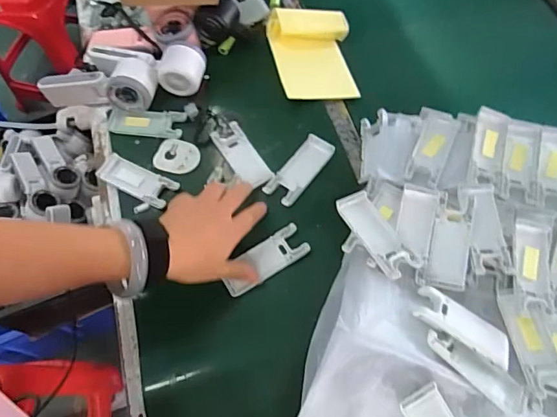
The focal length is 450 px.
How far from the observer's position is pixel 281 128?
61.7 centimetres

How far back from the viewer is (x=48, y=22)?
1405 mm

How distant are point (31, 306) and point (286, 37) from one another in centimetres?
70.0

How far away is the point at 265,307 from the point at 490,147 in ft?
1.077

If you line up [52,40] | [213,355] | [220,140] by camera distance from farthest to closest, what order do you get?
[52,40] > [220,140] > [213,355]

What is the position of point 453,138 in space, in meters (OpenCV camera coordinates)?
(0.212, -0.085, 0.537)

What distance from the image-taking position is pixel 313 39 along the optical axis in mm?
691

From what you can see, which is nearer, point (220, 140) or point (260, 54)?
point (220, 140)

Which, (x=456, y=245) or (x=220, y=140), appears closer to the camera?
(x=456, y=245)

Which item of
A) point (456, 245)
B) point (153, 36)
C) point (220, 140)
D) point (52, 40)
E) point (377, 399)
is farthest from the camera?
point (52, 40)

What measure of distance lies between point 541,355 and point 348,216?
23.4cm

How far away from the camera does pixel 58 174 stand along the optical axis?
1.001 meters

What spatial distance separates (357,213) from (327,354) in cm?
15.6

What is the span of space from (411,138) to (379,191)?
83mm

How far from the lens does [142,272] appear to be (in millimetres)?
423

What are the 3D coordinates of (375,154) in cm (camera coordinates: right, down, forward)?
(12.2, -6.8, 55.7)

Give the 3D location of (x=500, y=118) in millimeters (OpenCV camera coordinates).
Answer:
(273, -111, 541)

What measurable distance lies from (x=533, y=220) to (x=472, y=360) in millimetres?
174

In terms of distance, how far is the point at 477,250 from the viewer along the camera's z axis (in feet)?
1.521

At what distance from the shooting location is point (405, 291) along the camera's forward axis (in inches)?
18.05

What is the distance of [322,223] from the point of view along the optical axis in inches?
21.39

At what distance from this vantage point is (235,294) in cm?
51.1
